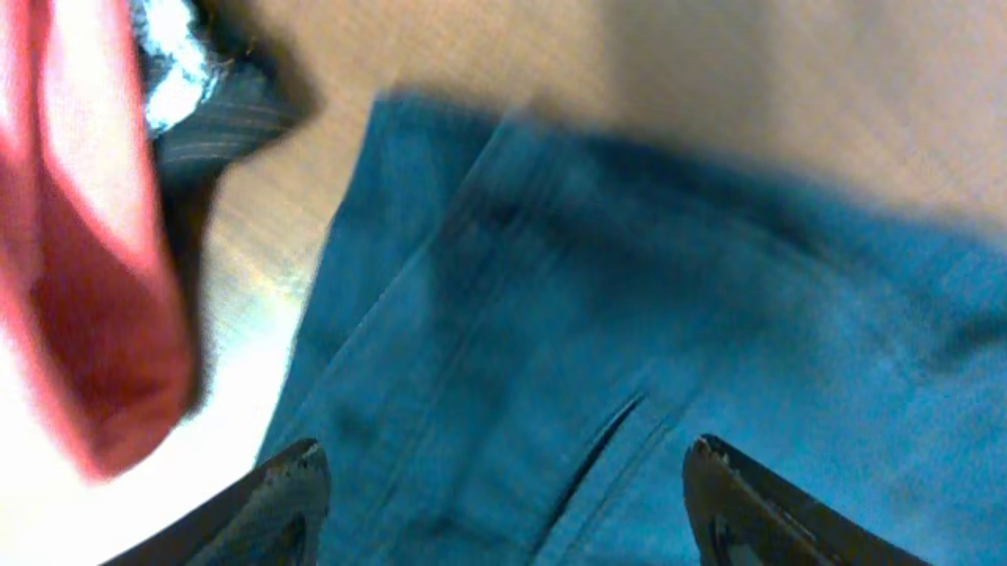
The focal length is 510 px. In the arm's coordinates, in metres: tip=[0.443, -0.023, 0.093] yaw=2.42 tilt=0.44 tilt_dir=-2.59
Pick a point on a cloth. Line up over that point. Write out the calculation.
Cloth: pixel (595, 297)
Where the gripper would land: (467, 362)
Offset right in the image ≈ 0.050 m
Offset up in the image ≈ 0.025 m
Image right, in the arm's axes = (cos(yaw), sin(yaw)) = (cos(2.42), sin(2.42)) = (-0.751, 0.661)
Image up, in the arm's axes = (-sin(yaw), cos(yaw)) = (-0.661, -0.751)
Move = offset right · image right + offset up · image up = 0.050 · (-0.751, 0.661) + 0.025 · (-0.661, -0.751) = (-0.054, 0.014) m
Goal = tip + move = (0.443, -0.023) + (-0.054, 0.014) = (0.389, -0.009) m
Length of the move = √((-0.054)² + 0.014²) = 0.056 m
Lined up already (within 0.02 m)? 0.056 ≥ 0.02, so no
